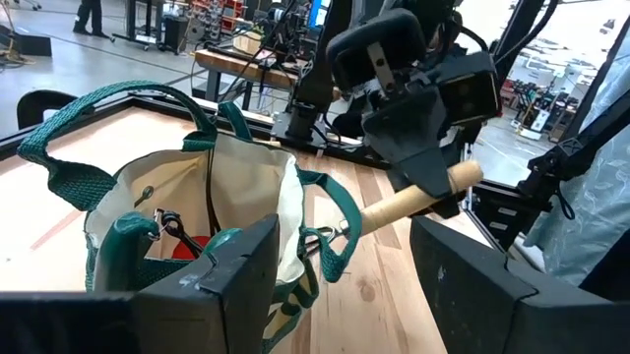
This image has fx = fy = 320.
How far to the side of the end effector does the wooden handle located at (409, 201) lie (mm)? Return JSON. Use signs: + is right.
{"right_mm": 52}
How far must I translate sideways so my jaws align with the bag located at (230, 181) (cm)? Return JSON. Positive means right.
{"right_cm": -9.1}
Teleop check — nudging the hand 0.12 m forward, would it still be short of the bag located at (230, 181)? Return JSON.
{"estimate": true}
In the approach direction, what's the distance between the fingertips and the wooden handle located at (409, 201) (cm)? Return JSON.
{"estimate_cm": 10.2}
